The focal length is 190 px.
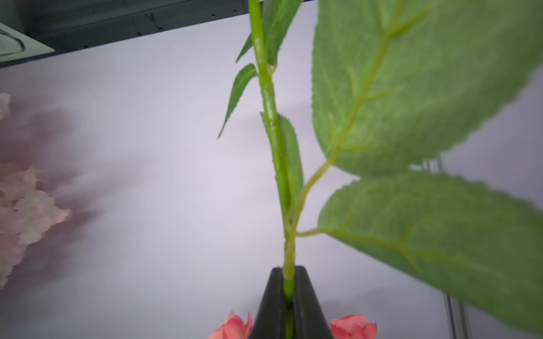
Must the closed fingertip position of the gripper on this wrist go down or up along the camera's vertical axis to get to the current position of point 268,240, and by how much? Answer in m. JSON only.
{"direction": "down", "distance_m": 0.096}

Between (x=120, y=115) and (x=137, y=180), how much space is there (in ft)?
0.446

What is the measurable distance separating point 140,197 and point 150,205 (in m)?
0.026

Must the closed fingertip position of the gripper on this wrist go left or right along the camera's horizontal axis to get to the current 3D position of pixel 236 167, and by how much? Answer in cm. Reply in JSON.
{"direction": "left", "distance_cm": 9.4}

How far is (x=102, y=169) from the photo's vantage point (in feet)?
1.344

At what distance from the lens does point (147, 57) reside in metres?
0.405

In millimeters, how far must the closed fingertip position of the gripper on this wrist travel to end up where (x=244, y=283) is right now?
389

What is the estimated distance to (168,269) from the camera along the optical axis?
422mm

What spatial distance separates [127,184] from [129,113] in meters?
0.141

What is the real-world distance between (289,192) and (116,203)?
494mm

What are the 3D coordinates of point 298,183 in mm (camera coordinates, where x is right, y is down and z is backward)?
(8, 5, -82)

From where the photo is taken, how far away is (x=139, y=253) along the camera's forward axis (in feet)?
1.376

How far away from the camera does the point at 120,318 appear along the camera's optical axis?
428 millimetres

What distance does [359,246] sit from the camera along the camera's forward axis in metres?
0.065

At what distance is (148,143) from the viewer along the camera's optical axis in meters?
0.409

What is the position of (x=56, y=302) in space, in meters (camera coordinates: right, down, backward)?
(-0.497, 0.276, -0.424)

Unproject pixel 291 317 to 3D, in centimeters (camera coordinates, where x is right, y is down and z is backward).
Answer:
(0.4, 4.9, -6.7)

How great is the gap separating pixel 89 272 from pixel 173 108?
388 mm

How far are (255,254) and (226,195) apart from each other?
0.457 ft

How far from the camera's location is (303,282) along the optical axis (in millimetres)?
71

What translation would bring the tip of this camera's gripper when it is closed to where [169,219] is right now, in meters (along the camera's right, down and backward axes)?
(-0.241, 0.050, -0.321)

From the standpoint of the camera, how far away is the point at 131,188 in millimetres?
412
